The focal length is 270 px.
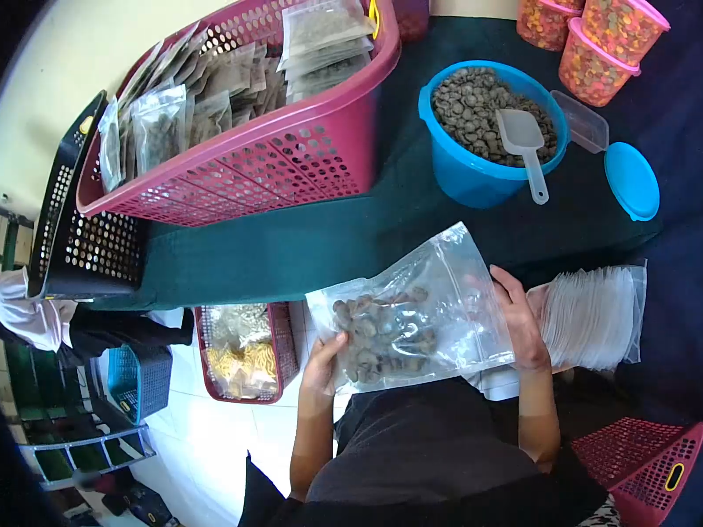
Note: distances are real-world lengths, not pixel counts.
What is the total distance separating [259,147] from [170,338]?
1730mm

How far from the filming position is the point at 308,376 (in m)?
0.307

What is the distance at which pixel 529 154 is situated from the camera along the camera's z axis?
24.6 cm

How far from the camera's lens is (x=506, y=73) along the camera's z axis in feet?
0.946

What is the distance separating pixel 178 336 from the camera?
4.732 feet

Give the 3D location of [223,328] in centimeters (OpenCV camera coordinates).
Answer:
(-58.2, 28.9, 109.6)

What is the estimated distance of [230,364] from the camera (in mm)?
979

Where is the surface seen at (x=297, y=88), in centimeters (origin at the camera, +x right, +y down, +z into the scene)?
(-8.9, -26.2, 33.9)

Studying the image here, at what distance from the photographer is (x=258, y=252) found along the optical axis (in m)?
0.521

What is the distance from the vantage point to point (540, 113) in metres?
0.279

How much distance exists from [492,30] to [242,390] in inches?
62.70

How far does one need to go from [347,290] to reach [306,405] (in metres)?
0.165

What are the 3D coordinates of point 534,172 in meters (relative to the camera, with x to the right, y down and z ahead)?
(0.203, -0.103, 0.240)

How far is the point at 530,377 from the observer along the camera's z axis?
0.250m

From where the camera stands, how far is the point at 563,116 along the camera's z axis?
0.245 metres
